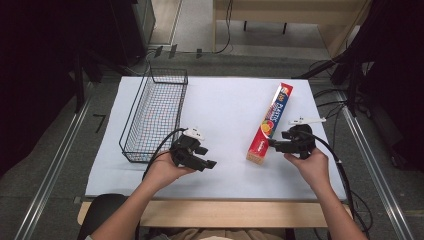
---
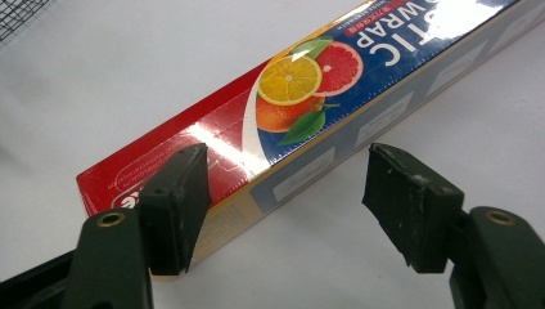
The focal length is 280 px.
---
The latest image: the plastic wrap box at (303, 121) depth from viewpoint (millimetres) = 126
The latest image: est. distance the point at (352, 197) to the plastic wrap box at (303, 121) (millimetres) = 63
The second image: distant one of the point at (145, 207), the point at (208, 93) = point at (208, 93)
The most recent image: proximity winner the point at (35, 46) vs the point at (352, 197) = point at (352, 197)
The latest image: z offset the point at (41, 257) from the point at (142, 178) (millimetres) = 50
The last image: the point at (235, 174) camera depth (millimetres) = 120
